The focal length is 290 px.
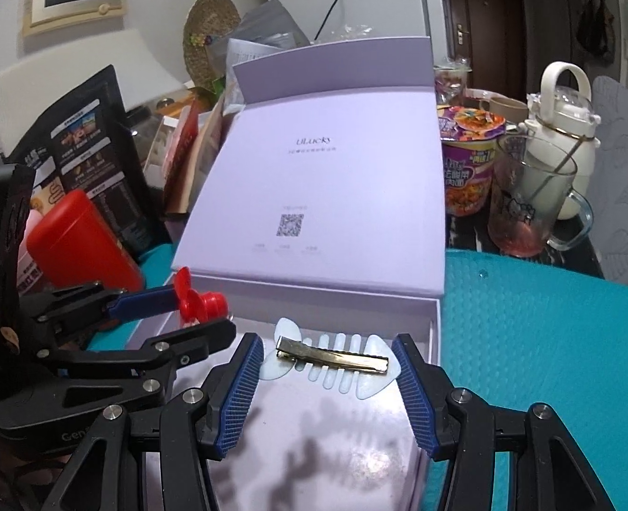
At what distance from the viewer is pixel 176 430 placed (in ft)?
0.19

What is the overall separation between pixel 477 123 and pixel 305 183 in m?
0.21

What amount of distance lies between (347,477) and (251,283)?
15.1 centimetres

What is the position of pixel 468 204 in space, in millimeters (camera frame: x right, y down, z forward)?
(178, -60, 296)

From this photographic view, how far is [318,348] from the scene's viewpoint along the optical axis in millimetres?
109

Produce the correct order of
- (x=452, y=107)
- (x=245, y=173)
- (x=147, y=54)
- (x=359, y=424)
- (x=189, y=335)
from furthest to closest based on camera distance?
(x=147, y=54), (x=452, y=107), (x=245, y=173), (x=359, y=424), (x=189, y=335)

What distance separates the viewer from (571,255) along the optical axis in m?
0.23

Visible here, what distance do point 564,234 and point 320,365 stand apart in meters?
0.33

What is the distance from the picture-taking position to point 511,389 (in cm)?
15.2

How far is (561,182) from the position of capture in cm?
17.3

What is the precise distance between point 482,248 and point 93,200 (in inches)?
18.24

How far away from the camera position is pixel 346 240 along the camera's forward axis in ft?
0.64

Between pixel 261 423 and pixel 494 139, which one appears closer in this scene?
pixel 261 423

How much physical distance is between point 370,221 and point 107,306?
0.18 meters

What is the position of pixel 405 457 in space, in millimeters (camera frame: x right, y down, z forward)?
(56, 127, 142)

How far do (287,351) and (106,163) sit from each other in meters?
0.33

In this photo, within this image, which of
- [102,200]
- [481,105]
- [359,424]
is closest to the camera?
[359,424]

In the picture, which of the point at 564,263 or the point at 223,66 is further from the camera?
the point at 223,66

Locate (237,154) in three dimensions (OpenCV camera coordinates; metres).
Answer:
(-0.078, -0.102, 0.273)

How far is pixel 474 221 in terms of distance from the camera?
0.988ft

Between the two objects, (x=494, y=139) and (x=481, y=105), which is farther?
(x=481, y=105)

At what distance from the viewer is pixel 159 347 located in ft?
0.37

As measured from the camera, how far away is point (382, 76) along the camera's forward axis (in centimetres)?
25.2
